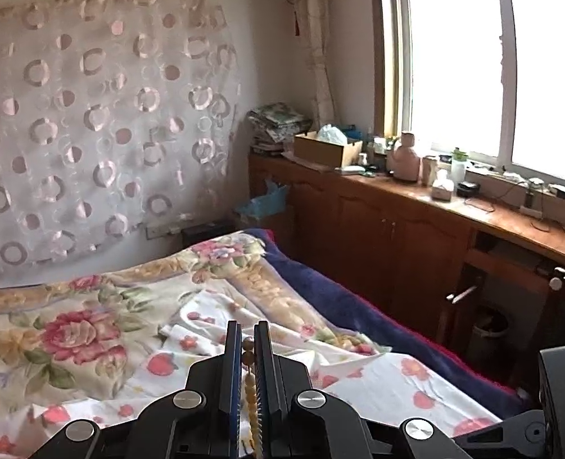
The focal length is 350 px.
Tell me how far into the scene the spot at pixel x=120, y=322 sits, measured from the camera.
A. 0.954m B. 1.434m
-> A
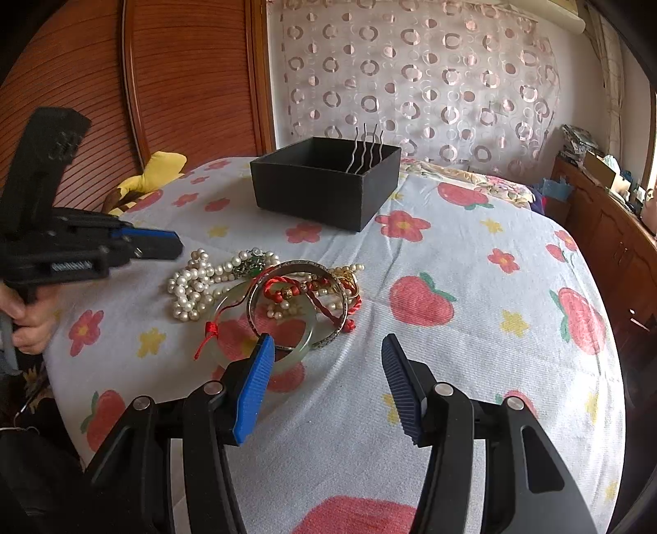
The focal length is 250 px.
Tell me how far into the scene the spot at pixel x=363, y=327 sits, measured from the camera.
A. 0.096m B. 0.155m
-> B
